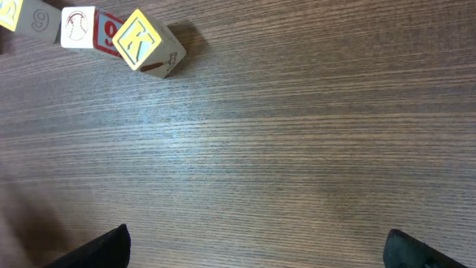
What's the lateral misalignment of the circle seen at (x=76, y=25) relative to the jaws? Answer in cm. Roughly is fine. 13 to the left
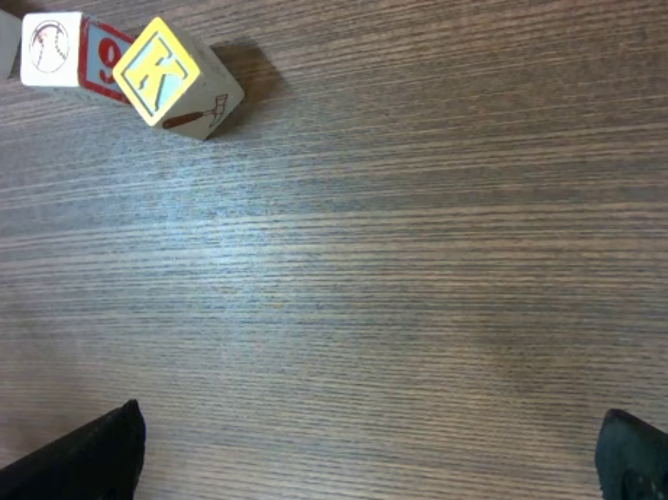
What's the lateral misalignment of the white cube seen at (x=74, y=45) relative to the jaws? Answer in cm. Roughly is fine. 12 to the left
